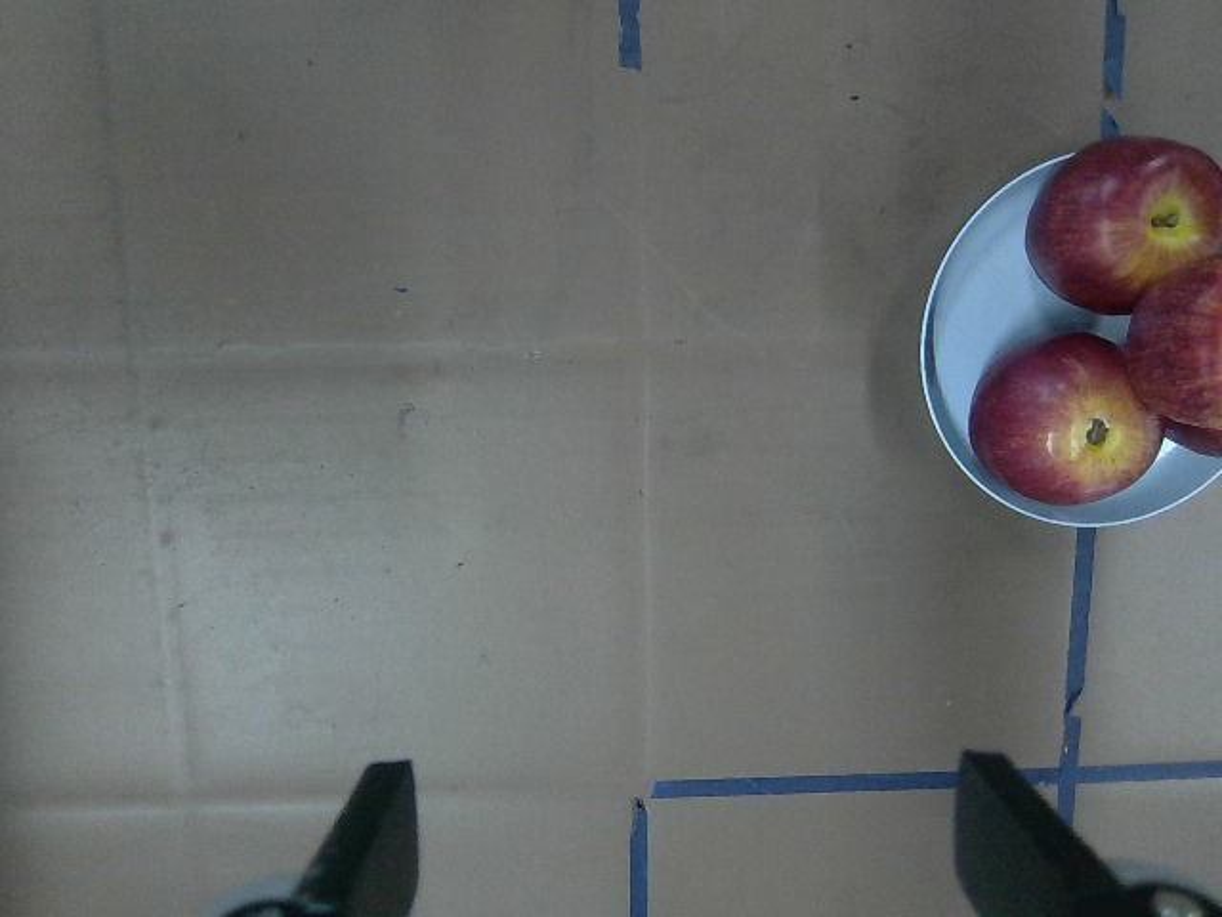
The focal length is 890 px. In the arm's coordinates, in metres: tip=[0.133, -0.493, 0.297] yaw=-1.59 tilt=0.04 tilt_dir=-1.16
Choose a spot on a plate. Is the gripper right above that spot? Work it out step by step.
Plate: pixel (965, 325)
Spot straight below the gripper: (623, 523)
Offset right in the picture ≈ 0.171 m
Offset up in the picture ≈ 0.097 m
Picture right, in the arm's axes = (cos(yaw), sin(yaw)) = (cos(-1.59), sin(-1.59)) = (-0.019, -1.000)
Picture up, in the arm's axes = (-sin(yaw), cos(yaw)) = (1.000, -0.019)
Move = offset right · picture right + offset up · picture up = 0.171 · (-0.019, -1.000) + 0.097 · (1.000, -0.019) = (0.094, -0.173) m
Target = tip + move = (0.133, -0.493) + (0.094, -0.173) = (0.227, -0.666) m
Length of the move = √(0.094² + (-0.173)²) = 0.197 m
Lined up (within 0.02 m)? 0.197 ≥ 0.02, so no
